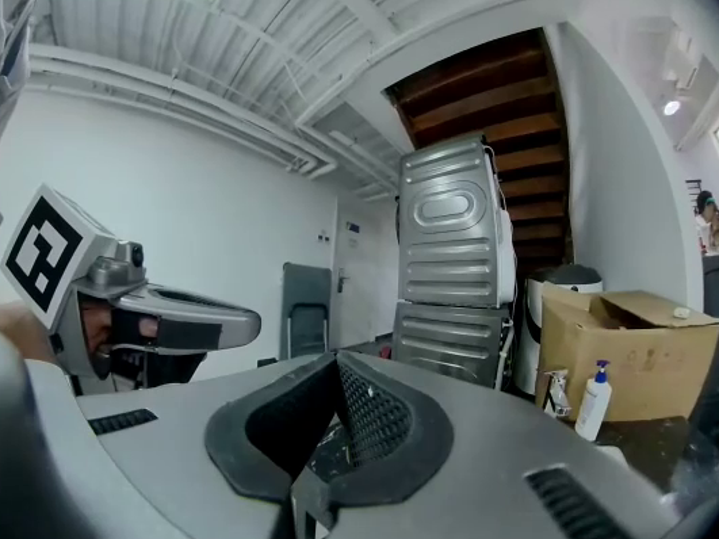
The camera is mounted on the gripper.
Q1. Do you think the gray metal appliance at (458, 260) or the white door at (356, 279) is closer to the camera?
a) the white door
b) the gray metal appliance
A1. b) the gray metal appliance

